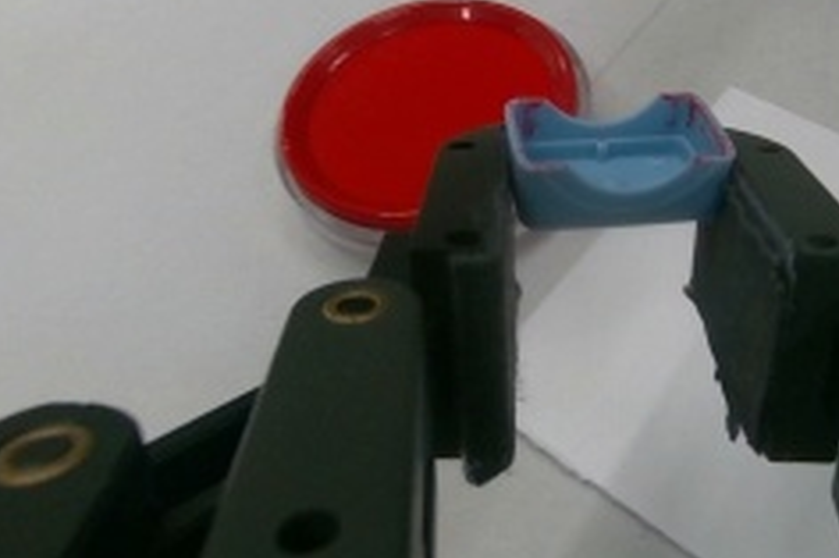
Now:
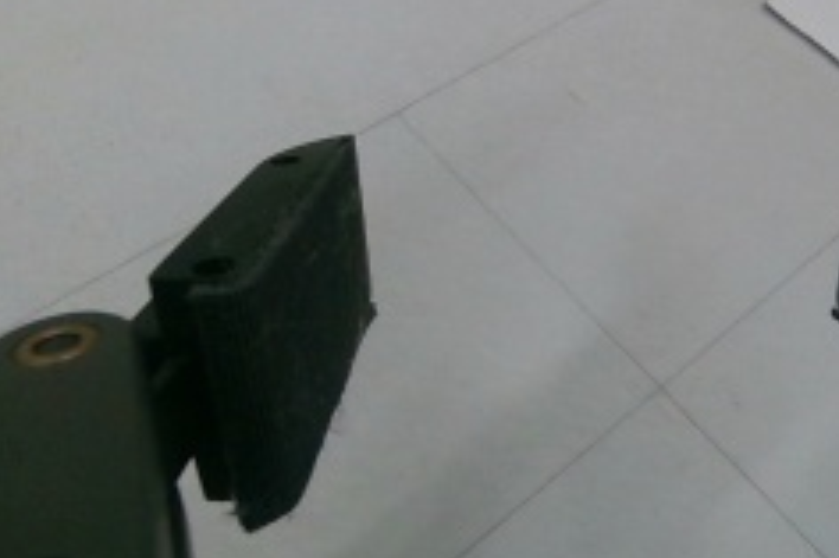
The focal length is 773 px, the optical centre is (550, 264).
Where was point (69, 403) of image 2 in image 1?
on the gripper
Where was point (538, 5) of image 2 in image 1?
hidden
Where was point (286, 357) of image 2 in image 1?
on the gripper
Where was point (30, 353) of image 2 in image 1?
on the gripper
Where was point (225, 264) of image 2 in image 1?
on the gripper
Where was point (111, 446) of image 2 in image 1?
on the gripper
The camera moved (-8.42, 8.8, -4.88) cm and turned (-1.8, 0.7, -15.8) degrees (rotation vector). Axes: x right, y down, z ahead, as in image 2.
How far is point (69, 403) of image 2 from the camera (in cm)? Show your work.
In image 1: it moves with the camera, so can't triangulate
Depth by eye ≈ 6.3 cm
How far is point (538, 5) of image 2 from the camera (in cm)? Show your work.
In image 1: hidden, so can't triangulate
Depth by eye ≈ 20.8 cm
